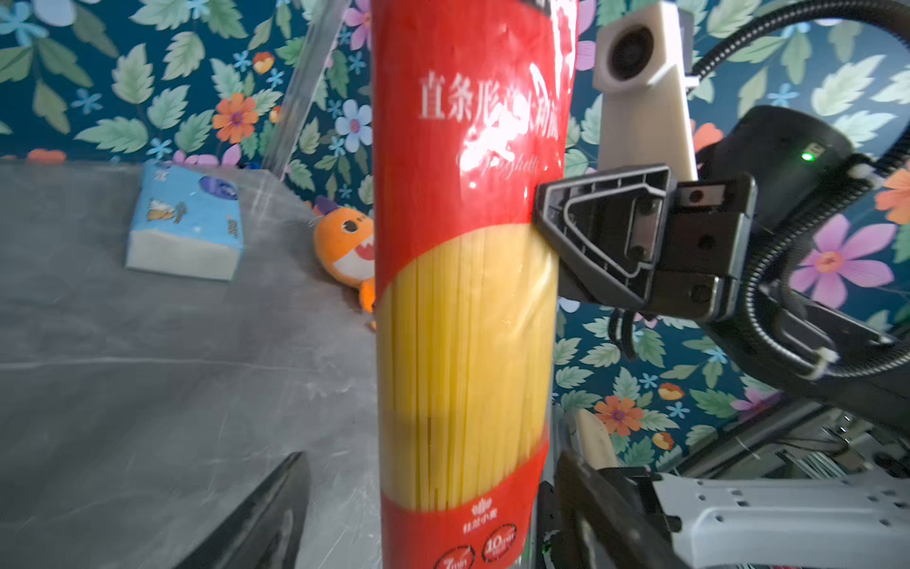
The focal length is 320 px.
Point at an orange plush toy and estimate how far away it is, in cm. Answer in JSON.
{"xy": [345, 247], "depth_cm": 47.4}
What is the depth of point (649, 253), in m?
0.149
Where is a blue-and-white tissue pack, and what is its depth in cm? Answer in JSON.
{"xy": [185, 226], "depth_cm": 34.1}
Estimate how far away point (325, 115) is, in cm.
65.3
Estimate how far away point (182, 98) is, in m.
0.482
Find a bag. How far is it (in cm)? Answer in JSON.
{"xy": [468, 295], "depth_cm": 11.5}
